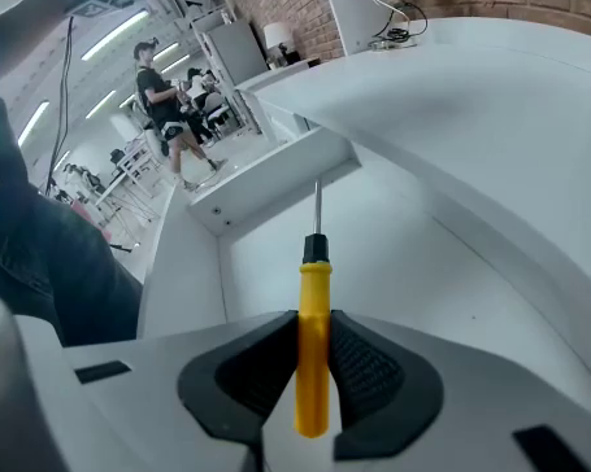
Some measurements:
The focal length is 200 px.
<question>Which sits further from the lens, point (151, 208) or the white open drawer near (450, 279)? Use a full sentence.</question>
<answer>Of the white open drawer near (450, 279) and point (151, 208), the one sitting further away is point (151, 208).</answer>
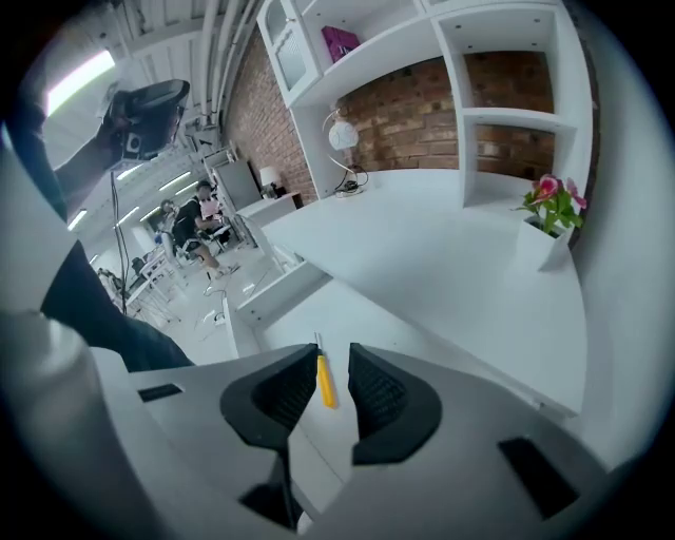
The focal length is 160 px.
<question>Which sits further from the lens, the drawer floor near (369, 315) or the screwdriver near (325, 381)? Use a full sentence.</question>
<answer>Of the screwdriver near (325, 381) and the drawer floor near (369, 315), the one sitting further away is the drawer floor.</answer>
